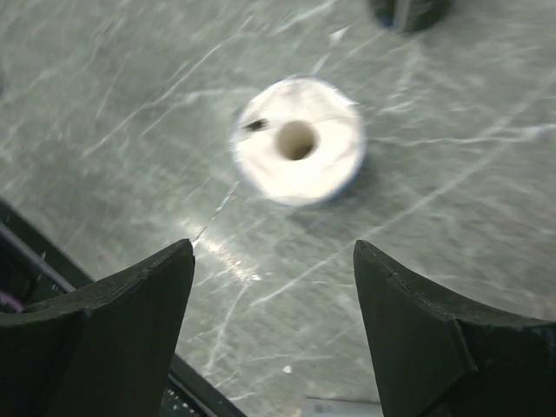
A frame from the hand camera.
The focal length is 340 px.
If I'm looking through this camera, how far away is the spot at (x=194, y=92) in centimetres? Answer in a sentence. The distance between the lens and the spot at (x=194, y=92) is 42.2cm.
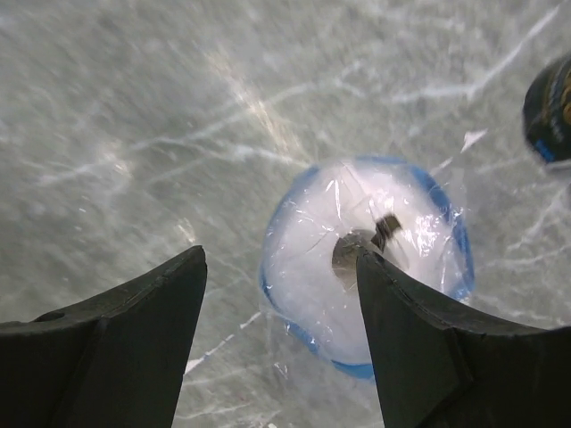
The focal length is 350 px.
If I'm looking through this camera, how far away is the spot at (x=339, y=408) in centimetres? Answer in a sentence. The distance between the lens and the spot at (x=339, y=408) is 29.8cm.
